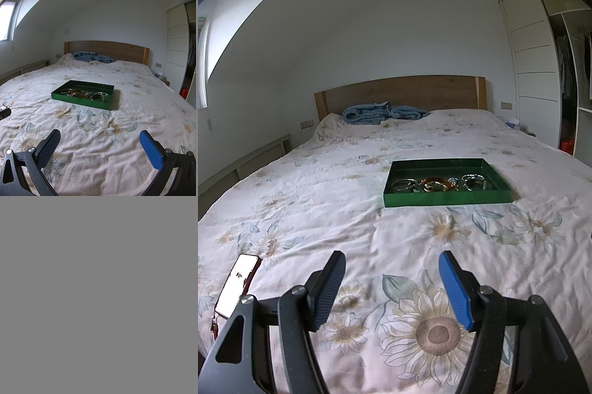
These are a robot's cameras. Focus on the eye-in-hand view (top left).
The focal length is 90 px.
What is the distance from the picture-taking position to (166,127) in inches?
11.22

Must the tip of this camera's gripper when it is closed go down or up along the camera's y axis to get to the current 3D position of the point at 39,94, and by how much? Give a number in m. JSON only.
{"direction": "up", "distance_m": 0.065}

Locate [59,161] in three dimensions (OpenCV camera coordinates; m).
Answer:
(-0.097, 0.155, 0.175)

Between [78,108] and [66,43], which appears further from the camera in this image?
[66,43]

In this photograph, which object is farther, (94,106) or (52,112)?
(94,106)

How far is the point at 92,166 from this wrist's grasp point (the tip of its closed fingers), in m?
0.129

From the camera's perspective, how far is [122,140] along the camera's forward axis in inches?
9.78

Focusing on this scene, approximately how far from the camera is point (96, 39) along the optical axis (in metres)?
1.717

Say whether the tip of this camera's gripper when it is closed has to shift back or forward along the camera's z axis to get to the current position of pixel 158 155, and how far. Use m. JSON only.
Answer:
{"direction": "back", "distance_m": 0.071}

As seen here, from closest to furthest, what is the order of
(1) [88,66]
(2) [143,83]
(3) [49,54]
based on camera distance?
(2) [143,83]
(1) [88,66]
(3) [49,54]

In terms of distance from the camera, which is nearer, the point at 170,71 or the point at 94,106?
the point at 94,106

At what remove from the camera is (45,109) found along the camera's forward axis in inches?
14.15

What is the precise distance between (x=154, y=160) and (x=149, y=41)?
224.0cm

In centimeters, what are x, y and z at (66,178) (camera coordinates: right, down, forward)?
(-7.2, 17.9, 14.1)

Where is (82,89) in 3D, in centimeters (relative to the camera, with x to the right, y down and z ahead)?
(-9.7, -5.2, 56.3)

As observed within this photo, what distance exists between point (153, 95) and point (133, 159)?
19.64 inches

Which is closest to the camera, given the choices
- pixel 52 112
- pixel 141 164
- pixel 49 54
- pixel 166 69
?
pixel 141 164

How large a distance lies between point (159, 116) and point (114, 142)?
25.9 cm

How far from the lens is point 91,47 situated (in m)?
1.762

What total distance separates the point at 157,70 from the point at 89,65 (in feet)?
5.156

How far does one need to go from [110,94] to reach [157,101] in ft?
0.972

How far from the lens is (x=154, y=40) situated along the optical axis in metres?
1.494

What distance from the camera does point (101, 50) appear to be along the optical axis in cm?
176.0

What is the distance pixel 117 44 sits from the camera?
166.0 cm

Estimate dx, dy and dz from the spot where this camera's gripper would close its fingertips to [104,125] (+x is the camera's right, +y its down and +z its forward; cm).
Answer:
(1.7, 4.9, 17.9)

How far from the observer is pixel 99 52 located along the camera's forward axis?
1.782 meters

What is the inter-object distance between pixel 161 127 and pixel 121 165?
22.3 centimetres
